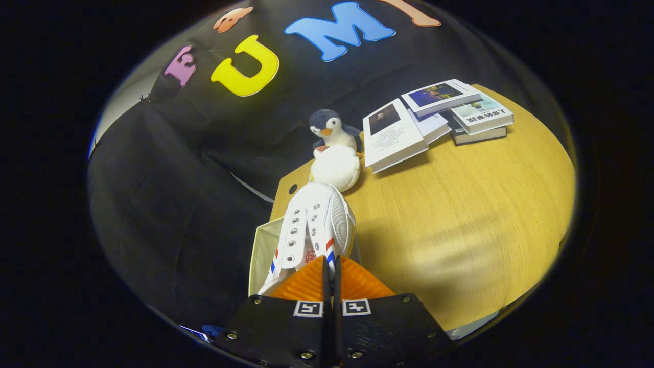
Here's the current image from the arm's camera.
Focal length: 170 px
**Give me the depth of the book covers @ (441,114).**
14.0 inches

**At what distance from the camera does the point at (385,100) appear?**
23.3 inches

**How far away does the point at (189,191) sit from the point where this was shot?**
28.5 inches

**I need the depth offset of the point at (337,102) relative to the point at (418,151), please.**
10.8 inches

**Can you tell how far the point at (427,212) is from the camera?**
12.6 inches

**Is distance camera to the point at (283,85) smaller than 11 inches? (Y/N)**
N

